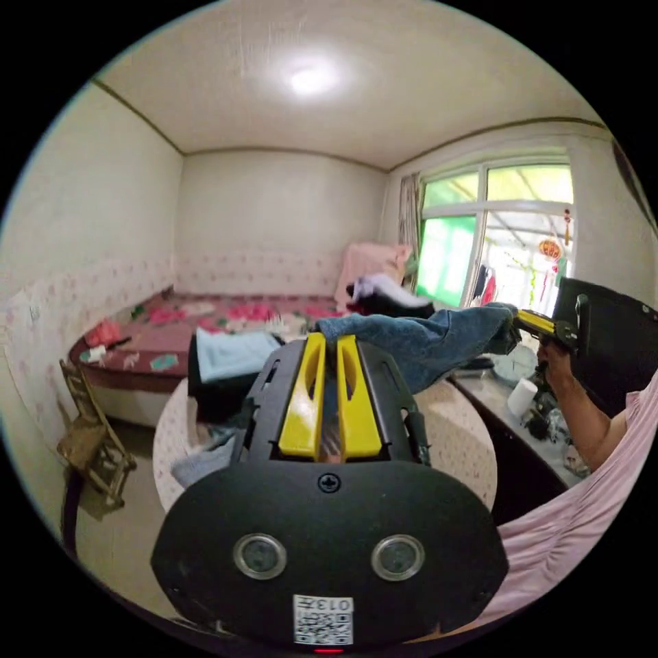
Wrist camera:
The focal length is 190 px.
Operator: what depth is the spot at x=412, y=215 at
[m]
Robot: Looks like 2.060 metres.
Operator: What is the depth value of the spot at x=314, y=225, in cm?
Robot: Roughly 251.4 centimetres.
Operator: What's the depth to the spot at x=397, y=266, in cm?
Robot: It's about 204.9 centimetres away.
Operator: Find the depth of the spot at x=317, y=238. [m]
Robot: Its depth is about 2.603 metres.
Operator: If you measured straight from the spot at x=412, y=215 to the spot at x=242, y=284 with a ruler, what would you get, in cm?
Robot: I get 249.0 centimetres.
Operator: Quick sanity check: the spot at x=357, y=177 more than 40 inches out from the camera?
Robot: yes
